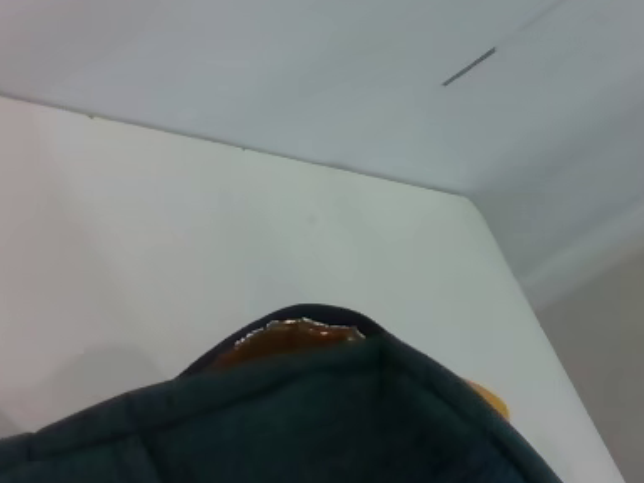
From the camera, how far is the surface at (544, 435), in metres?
0.773 m
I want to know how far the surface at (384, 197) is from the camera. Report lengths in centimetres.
76.7 cm
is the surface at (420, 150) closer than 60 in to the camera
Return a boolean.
True
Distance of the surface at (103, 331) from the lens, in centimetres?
43.8 cm
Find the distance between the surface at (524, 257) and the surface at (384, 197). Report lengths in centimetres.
51.6 cm
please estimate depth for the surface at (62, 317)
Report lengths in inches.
16.7 in
